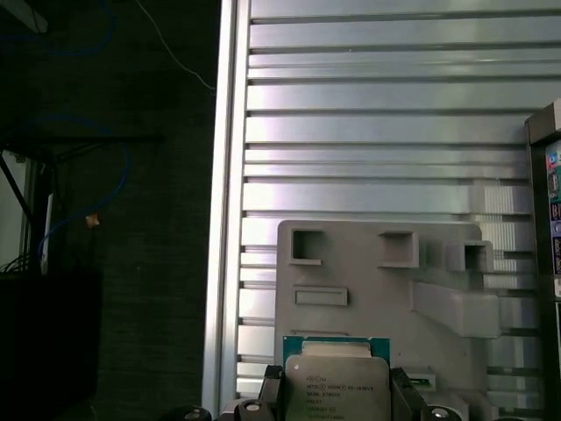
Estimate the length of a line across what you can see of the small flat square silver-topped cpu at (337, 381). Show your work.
Actual span ≈ 4.7 cm
Edges: (285, 381), (389, 381)
Span in the image = 389 - 285 = 104 px
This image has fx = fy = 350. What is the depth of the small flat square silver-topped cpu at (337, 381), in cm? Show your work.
Depth = focal length · actual span / span in the image = 350 · 4.7 / 104 = 15.8 cm
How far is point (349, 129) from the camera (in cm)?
39.4
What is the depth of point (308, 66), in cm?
40.5
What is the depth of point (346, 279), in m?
0.377
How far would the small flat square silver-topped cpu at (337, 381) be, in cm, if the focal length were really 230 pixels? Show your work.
Depth = focal length · actual span / span in the image = 230 · 4.7 / 104 = 10.4 cm
